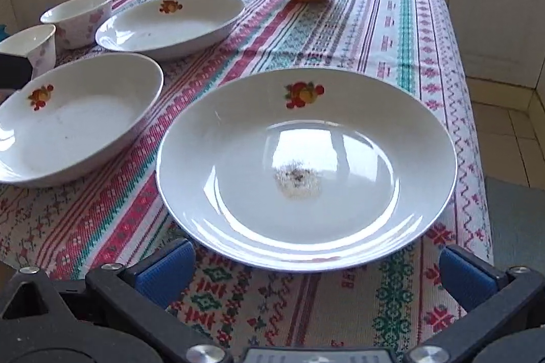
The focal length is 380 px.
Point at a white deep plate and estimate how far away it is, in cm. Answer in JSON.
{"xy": [279, 176], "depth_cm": 24.4}
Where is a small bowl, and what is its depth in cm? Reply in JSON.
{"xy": [77, 20], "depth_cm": 37.4}
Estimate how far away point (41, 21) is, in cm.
37.4
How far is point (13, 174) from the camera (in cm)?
22.7
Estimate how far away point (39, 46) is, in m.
0.32
